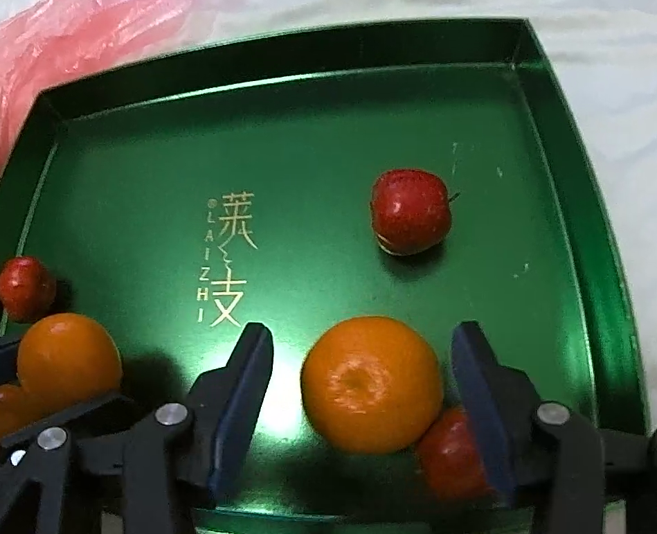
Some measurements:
1. Point to any small red fruits, then give the depth in inches.
(410, 219), 5.7 inches
2. How far does point (196, 470) lie from the point of view of this shot? Measure in inches.
2.8
3. How far into the scene is point (504, 143), counting from the camera? Measure in inches.
7.2
